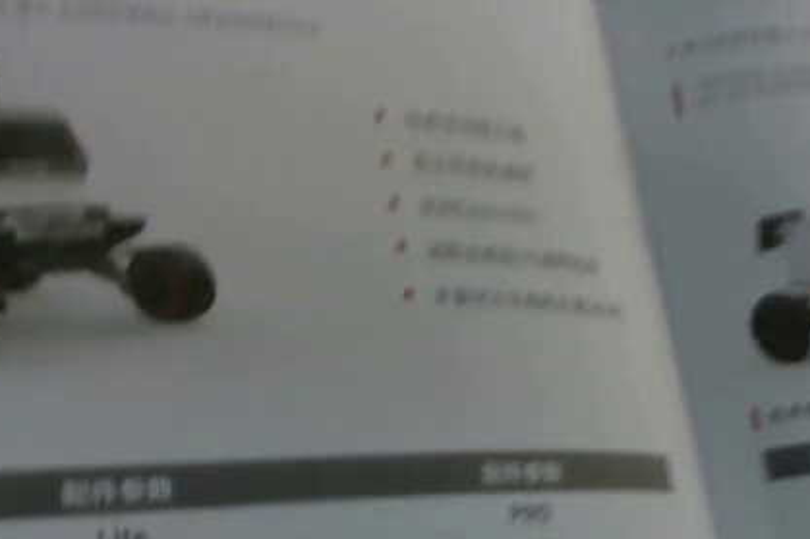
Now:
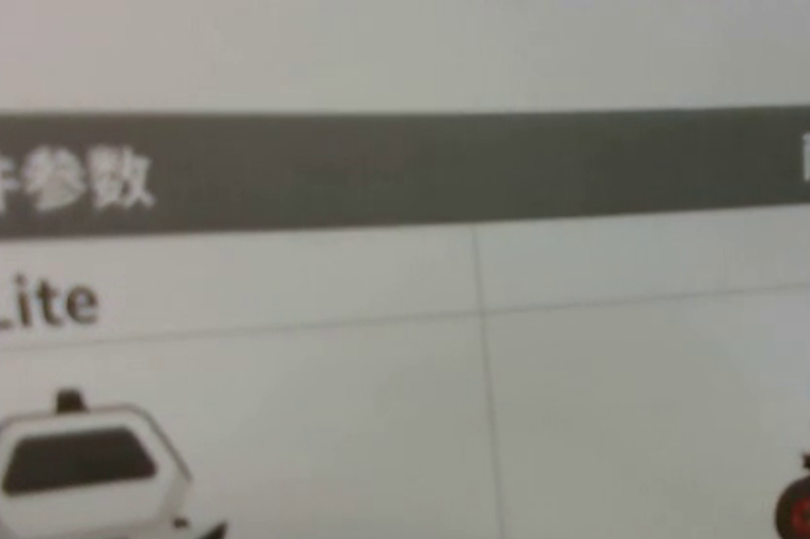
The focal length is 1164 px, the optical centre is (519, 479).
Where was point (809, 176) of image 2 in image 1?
[485, 481]
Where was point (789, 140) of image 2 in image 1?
[475, 466]
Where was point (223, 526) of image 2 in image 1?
out of view
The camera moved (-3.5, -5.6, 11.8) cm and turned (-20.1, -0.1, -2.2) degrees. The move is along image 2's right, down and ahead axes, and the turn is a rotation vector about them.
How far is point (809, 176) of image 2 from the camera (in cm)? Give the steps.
Same point in image 1: (485, 481)
Lens distortion: small
Without the rotation = (485, 481) rotated by (20.1, 0.1, 2.2) degrees = (493, 54)
Disparity in x = 493 - 809 = -316 px
Pixels from centre = 493 - 519 = -26 px
Depth = (focal length * move right - pixels from centre * move ahead) / disparity = (1164 * (-3.5) - (-26) * 11.8) / (-316) = (-4074 - (-306.8)) / (-316) = -3767.2 / (-316) = 11.9 cm
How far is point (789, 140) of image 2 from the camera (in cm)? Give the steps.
Same point in image 1: (475, 466)
Lens distortion: small
Without the rotation = (475, 466) rotated by (20.1, 0.1, 2.2) degrees = (483, 37)
Disparity in x = 483 - 789 = -306 px
Pixels from centre = 483 - 519 = -36 px
Depth = (focal length * move right - pixels from centre * move ahead) / disparity = (1164 * (-3.5) - (-36) * 11.8) / (-306) = (-4074 - (-424.8)) / (-306) = -3649.2 / (-306) = 11.9 cm
